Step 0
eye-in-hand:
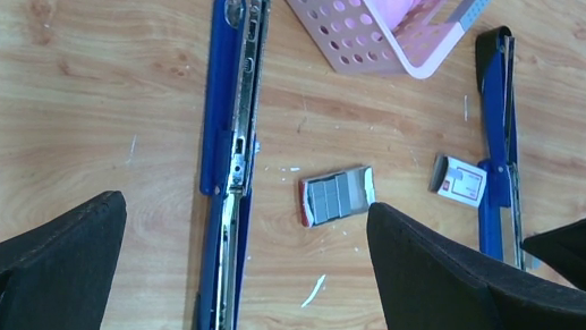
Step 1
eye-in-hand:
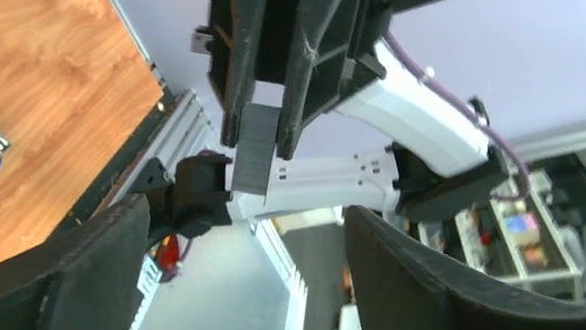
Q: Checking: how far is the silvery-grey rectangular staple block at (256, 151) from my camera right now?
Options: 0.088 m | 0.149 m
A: 0.149 m
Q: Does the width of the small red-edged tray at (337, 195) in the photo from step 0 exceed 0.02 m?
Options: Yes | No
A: Yes
